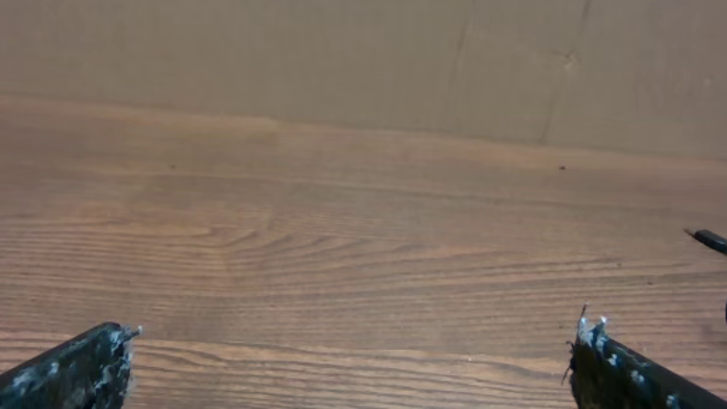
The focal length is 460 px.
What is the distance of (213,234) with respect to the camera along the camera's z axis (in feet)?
1.269

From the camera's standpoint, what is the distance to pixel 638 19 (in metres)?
0.567

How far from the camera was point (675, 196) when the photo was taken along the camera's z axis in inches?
21.81

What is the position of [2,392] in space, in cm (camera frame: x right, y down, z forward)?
(-5.0, 2.6, 6.3)

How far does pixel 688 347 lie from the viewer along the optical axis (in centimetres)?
34.2

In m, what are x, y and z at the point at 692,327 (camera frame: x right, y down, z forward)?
(0.258, 0.097, 0.362)

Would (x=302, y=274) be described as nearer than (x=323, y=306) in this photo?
No

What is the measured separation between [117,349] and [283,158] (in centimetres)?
43.6

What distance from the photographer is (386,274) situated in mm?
371

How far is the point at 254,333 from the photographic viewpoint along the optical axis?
0.306 meters

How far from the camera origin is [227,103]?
0.603m

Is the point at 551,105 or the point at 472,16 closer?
the point at 472,16

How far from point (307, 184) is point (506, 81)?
0.311 meters

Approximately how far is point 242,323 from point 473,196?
0.287m

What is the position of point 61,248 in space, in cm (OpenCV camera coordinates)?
(-23.4, 3.4, 35.0)

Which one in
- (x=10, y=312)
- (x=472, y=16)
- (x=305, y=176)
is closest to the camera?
(x=10, y=312)

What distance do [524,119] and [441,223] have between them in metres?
0.275

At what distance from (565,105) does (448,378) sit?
0.465 metres

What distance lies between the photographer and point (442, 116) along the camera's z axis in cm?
62.4

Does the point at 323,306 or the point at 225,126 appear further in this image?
the point at 225,126

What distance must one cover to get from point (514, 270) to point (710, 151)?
0.482m

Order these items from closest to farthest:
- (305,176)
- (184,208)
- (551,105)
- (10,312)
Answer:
(10,312), (184,208), (305,176), (551,105)

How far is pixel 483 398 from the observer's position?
28.6 centimetres
